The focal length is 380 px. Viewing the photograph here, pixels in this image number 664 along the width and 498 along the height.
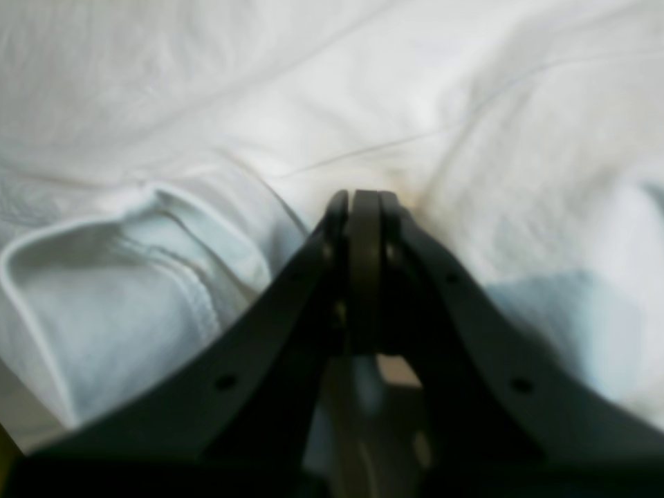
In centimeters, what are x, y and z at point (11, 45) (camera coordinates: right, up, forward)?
(-20.5, 13.1, 26.4)

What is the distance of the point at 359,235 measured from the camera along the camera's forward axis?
95mm

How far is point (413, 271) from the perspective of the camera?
3.39 inches

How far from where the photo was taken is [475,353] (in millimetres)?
61

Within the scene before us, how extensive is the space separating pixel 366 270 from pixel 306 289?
18mm

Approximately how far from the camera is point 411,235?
94mm

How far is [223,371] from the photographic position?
0.062 meters

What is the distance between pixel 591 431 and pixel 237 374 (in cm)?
5.2

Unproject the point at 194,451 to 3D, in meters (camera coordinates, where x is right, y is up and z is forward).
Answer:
(-0.017, -0.025, 0.049)

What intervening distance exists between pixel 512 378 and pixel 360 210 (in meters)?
0.059

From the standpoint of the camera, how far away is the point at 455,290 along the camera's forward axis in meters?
0.076

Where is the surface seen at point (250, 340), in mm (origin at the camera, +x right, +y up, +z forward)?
(-14, -16, 69)

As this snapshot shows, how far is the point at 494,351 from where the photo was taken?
6.2cm

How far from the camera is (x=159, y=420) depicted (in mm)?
54

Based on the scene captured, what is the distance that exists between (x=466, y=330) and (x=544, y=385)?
15 mm

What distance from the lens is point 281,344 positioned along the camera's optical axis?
0.221 feet
